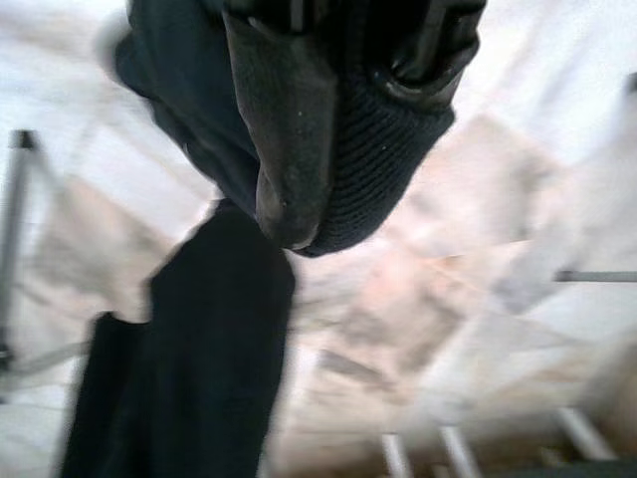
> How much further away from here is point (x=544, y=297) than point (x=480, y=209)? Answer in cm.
16.1
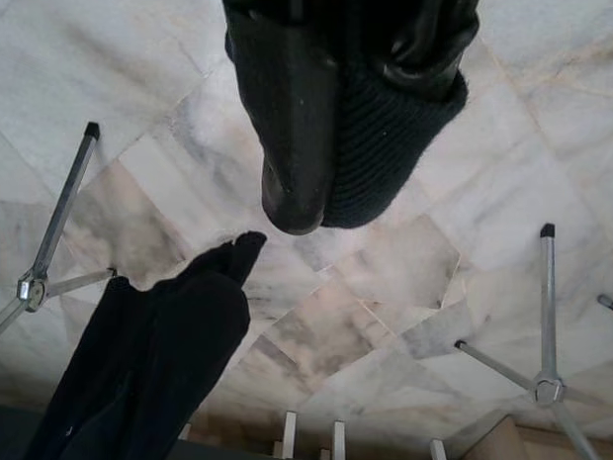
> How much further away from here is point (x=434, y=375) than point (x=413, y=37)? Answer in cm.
124.2
